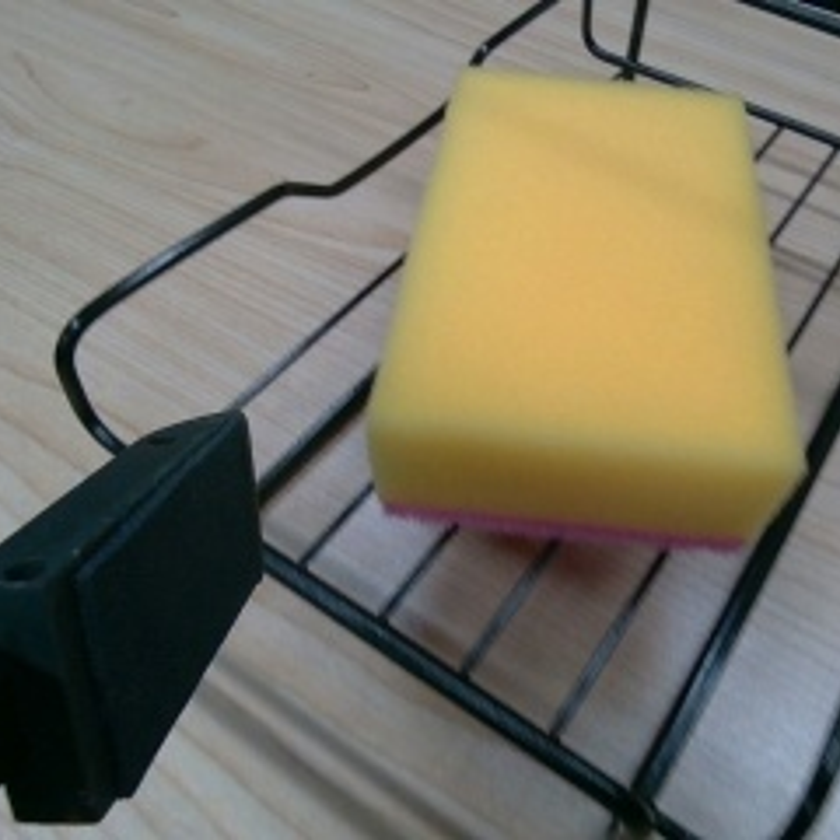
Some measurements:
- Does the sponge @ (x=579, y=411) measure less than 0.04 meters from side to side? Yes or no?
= No
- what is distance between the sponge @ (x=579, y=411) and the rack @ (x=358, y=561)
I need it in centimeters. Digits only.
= 8
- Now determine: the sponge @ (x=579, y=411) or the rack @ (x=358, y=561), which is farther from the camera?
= rack
